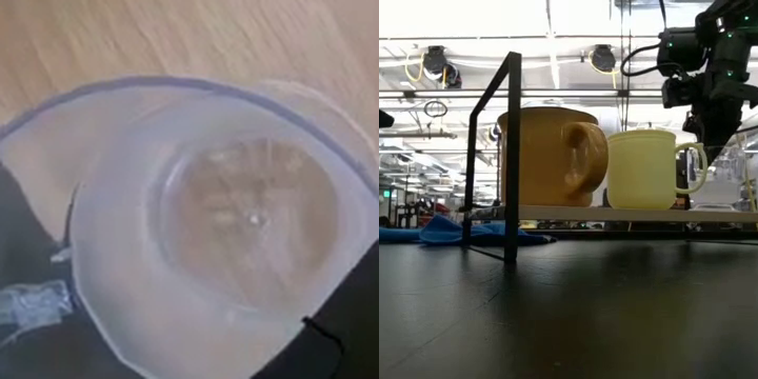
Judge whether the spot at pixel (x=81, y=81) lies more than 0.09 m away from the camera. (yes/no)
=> yes
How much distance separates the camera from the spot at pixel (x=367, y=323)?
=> 0.072 m
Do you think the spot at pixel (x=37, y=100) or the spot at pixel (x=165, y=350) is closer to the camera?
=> the spot at pixel (x=165, y=350)
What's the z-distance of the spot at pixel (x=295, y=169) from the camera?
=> 0.161 m
